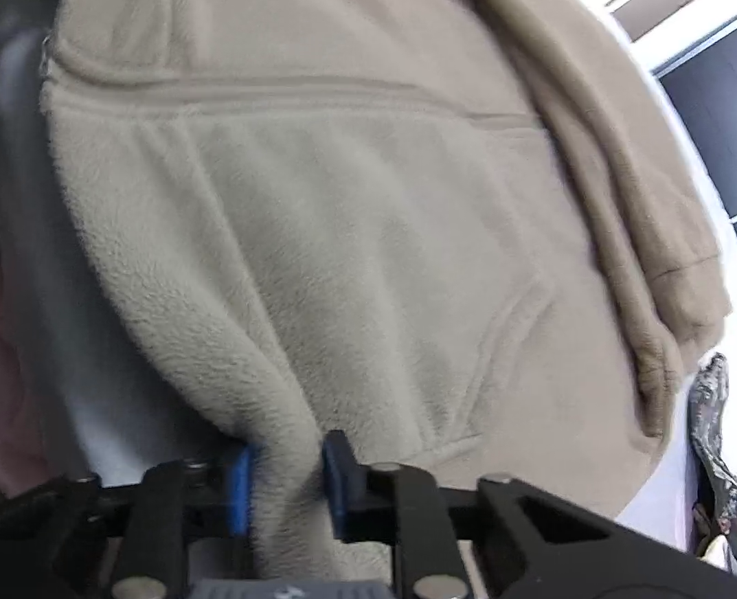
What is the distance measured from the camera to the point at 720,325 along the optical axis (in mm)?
369

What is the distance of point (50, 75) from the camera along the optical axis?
0.124 meters

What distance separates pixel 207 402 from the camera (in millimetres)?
113

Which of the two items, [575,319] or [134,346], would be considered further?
[575,319]

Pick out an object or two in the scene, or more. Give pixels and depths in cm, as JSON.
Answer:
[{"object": "white bed", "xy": [664, 488], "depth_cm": 34.4}, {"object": "sleeve", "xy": [595, 131], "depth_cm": 37.1}]

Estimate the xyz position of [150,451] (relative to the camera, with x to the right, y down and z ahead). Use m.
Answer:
(-0.056, 0.040, 0.121)

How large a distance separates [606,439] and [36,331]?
29.6 cm

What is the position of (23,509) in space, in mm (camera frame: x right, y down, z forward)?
(-57, 35, 67)

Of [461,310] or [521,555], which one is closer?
[521,555]

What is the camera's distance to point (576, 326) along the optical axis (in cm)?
29.2

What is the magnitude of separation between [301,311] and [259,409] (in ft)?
0.179

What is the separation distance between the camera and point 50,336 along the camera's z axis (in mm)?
124

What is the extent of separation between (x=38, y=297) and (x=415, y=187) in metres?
0.164

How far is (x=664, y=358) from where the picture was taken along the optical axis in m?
0.336

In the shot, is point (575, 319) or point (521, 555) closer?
point (521, 555)

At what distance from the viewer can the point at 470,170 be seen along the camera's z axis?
0.267 meters

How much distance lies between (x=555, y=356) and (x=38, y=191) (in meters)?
0.251

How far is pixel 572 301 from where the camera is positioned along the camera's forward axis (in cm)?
29.7
